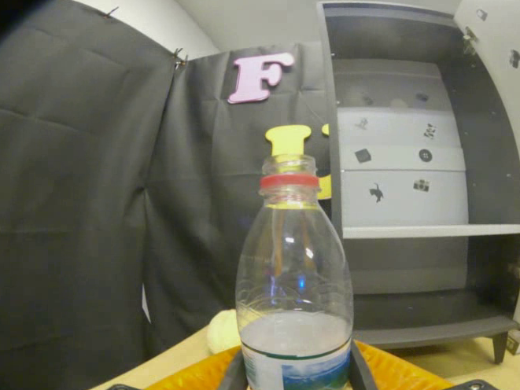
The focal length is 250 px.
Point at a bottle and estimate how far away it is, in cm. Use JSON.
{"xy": [294, 283], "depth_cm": 9.9}
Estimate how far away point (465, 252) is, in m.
0.57
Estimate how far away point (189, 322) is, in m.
0.93
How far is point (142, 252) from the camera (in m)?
0.85
